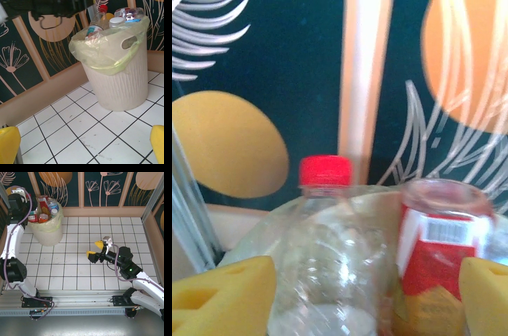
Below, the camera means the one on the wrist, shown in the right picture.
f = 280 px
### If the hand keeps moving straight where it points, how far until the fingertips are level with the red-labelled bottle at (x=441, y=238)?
0.078 m

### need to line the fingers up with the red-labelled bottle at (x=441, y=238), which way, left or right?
Right

